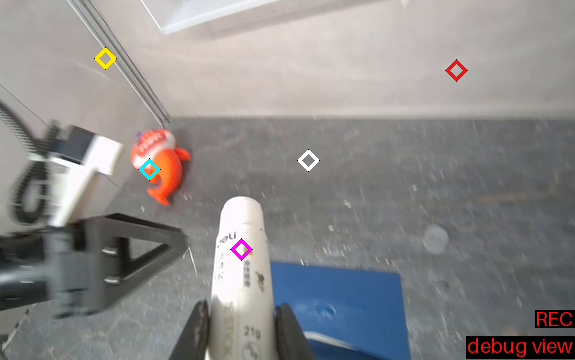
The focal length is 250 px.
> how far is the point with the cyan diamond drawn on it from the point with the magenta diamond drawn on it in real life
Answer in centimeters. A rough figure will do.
60 cm
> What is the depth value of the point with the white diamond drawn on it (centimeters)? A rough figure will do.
56 cm
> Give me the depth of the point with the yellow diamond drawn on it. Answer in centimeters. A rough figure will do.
67 cm
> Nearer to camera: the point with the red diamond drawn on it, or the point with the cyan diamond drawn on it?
the point with the red diamond drawn on it
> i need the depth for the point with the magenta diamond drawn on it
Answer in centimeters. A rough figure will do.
10 cm
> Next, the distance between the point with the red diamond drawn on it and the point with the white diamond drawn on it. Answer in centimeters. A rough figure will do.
30 cm
